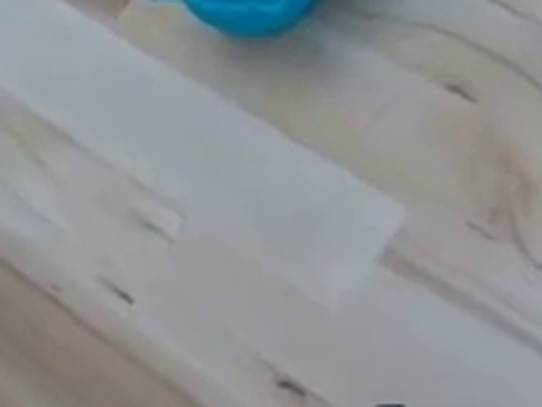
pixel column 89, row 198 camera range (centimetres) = 35
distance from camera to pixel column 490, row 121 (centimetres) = 29
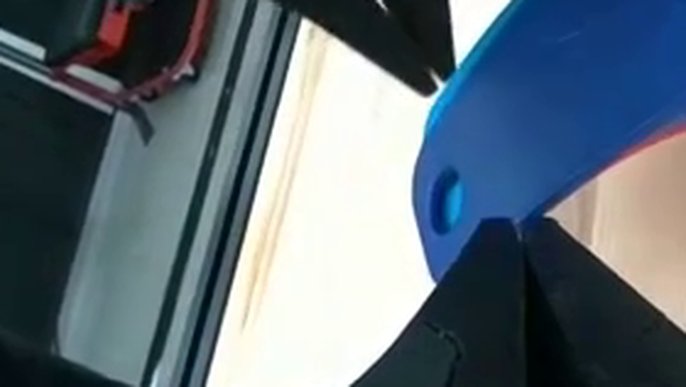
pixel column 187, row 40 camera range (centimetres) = 197
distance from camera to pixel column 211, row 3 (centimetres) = 205
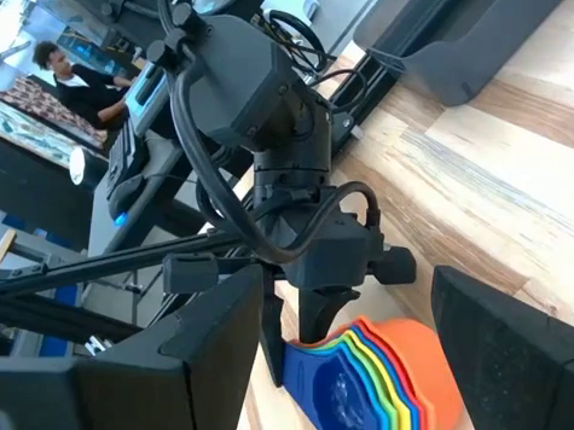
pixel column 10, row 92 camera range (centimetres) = 426
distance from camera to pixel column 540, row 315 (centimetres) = 7
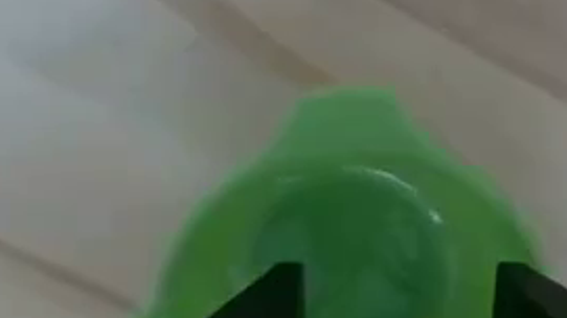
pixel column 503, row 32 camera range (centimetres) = 13
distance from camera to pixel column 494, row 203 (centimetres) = 14
